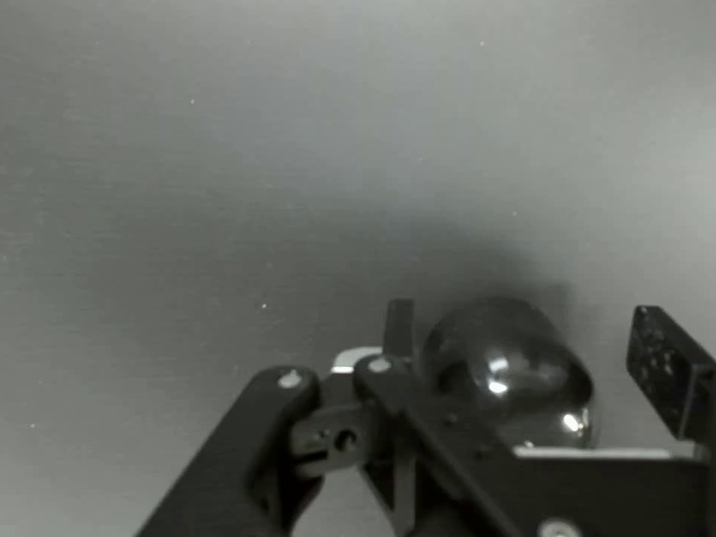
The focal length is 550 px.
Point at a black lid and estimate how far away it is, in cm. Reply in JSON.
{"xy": [505, 373], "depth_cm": 15.8}
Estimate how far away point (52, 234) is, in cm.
18.2
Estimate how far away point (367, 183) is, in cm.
18.2
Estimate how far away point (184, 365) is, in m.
0.194
